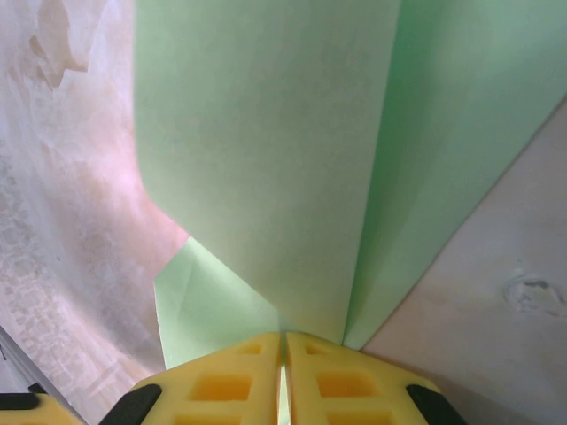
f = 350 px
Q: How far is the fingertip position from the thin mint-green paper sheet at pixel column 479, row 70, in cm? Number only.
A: 7.7
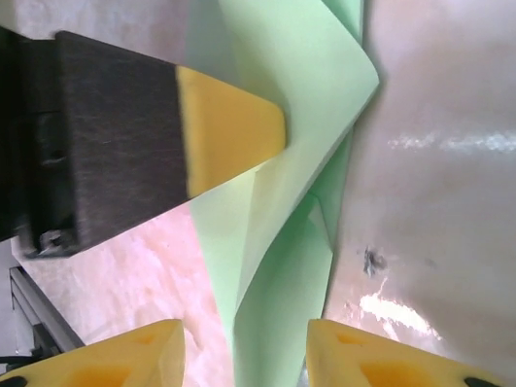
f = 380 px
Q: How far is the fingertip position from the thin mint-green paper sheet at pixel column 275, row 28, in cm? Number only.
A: 9.5
